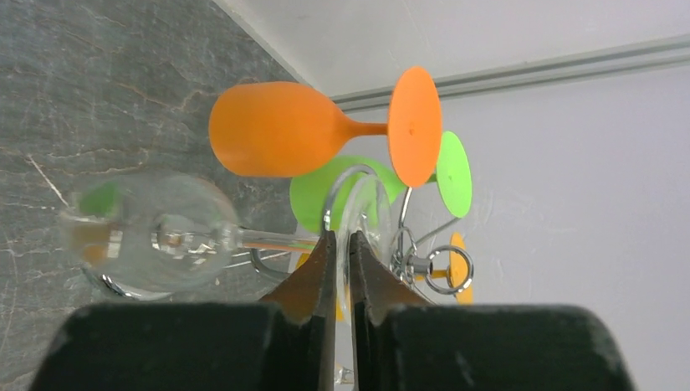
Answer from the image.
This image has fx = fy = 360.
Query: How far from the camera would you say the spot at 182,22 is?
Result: I'd estimate 46.6 cm.
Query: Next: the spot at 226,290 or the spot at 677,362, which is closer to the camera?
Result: Closer: the spot at 677,362
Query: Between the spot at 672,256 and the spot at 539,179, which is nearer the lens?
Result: The spot at 672,256 sits closer.
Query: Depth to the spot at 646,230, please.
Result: The depth is 44.5 cm.
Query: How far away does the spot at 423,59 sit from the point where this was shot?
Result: Its depth is about 60.2 cm.
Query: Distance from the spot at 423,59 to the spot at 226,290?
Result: Approximately 48.0 cm.
